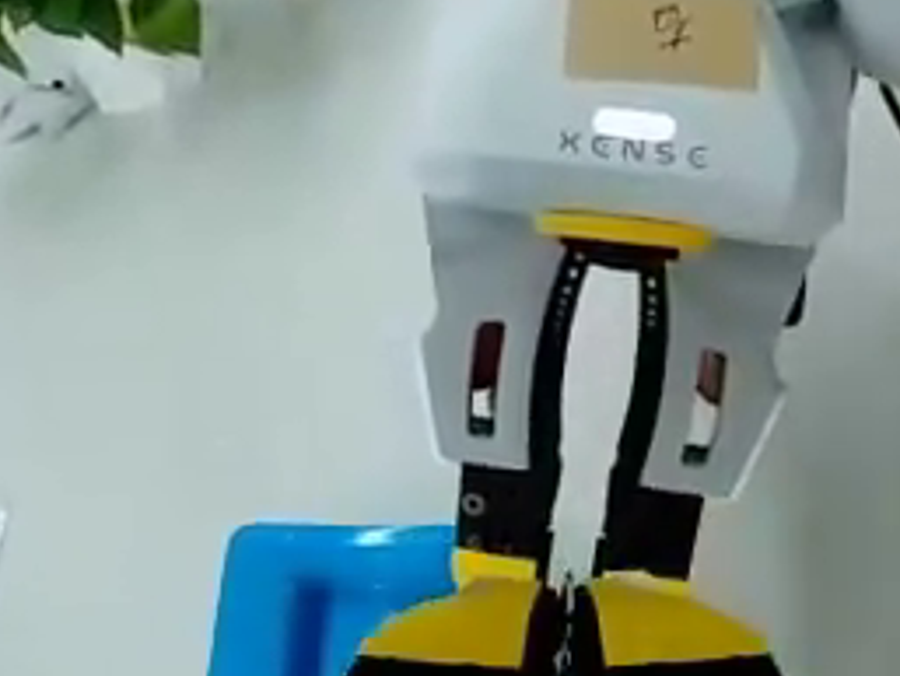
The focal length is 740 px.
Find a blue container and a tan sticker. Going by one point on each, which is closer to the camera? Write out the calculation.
Blue container: pixel (306, 593), depth ≈ 28.5 cm
Tan sticker: pixel (688, 33), depth ≈ 9.4 cm
Depths: 9.4 < 28.5
Answer: tan sticker
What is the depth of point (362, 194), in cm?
47.0
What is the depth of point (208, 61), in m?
0.635
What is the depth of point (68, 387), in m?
0.383
